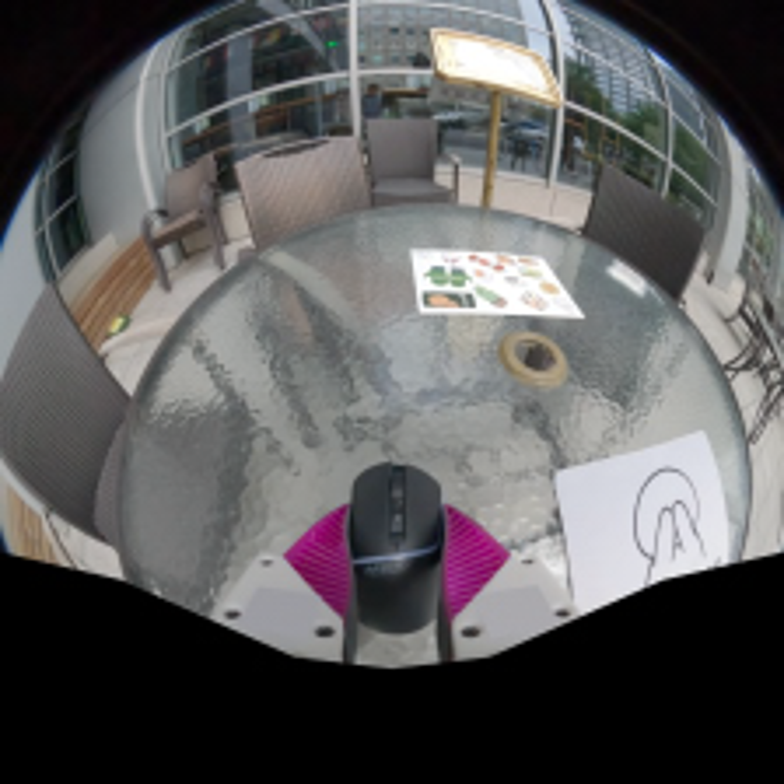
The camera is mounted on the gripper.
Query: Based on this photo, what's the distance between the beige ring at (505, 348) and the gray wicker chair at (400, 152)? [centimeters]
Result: 220.4 cm.
